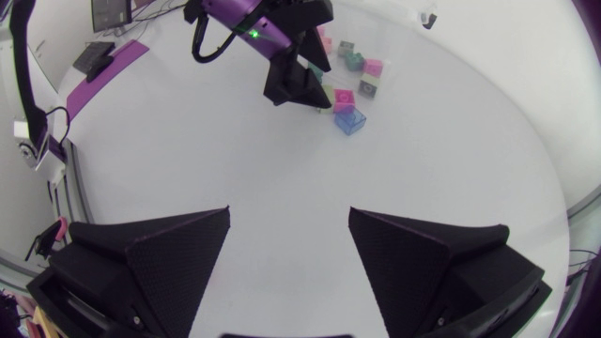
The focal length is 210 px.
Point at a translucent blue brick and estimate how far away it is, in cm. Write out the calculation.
Position in the image: (349, 118)
Opposite edges: (341, 111), (359, 129)
Apparent size = sqrt((359 - 341)**2 + (129 - 111)**2) = 25 px
Actual size ~ 3.5 cm
Distance = focal length * actual size / apparent size = 210 * 3.5 / 25 = 29.4 cm
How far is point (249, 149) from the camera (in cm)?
28.5
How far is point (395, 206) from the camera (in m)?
0.24
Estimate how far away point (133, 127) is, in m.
0.32
